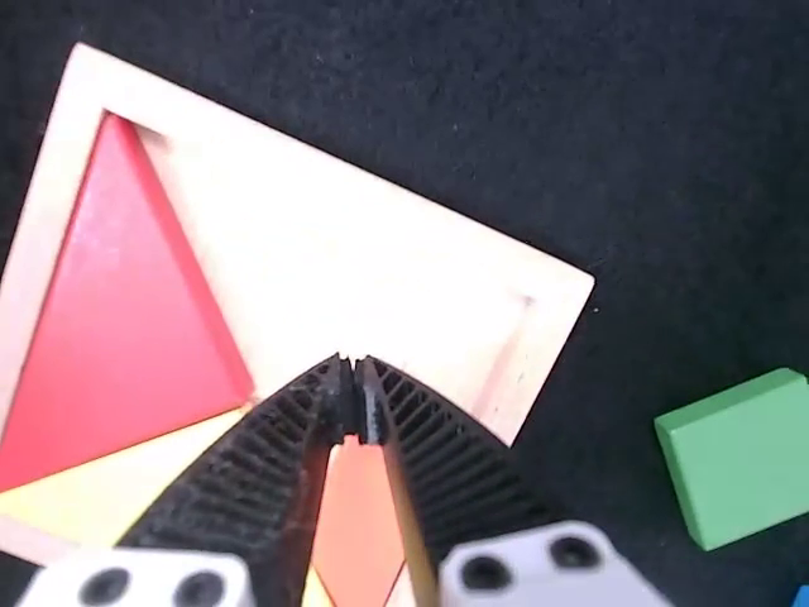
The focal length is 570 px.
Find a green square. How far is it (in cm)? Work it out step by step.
Location: (735, 445)
Edge pixels: (722, 392), (774, 524)
Size in the image = sqrt((774 - 722)**2 + (524 - 392)**2) = 142 px
Real size ~ 3.6 cm
Distance = focal length * real size / size in the image = 570 * 3.6 / 142 = 14.5 cm
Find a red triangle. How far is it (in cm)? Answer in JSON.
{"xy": [133, 361], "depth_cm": 13.4}
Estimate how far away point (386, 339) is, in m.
0.139
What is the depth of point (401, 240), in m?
0.134
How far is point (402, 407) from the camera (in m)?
0.110
